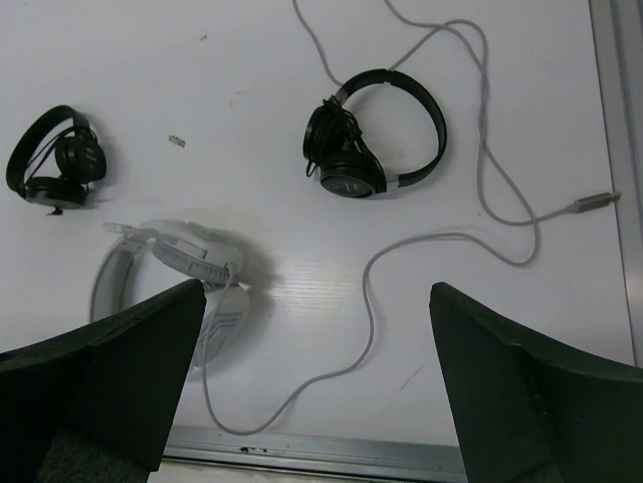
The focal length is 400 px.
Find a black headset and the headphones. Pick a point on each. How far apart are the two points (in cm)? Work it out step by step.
Black headset: pixel (352, 173), depth ≈ 44.4 cm
Headphones: pixel (81, 163), depth ≈ 53.6 cm
Difference across the image ≈ 36.7 cm
Depth difference = 53.6 − 44.4 = 9.2 cm
Distance = √(difference across the image² + depth difference²) = √(36.7² + 9.2²) = 37.8 cm
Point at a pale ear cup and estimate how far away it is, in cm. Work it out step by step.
Position in the image: (202, 271)
Edge pixels: (152, 249), (226, 280)
Span in pixels = √((226 − 152)² + (280 − 249)²) = 80 px
Real span ≈ 8.8 cm
Depth = focal length × real span ÷ span in pixels = 400 × 8.8 ÷ 80 = 44.0 cm
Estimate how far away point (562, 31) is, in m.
0.481
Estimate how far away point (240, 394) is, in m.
0.484
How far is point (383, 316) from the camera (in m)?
0.464
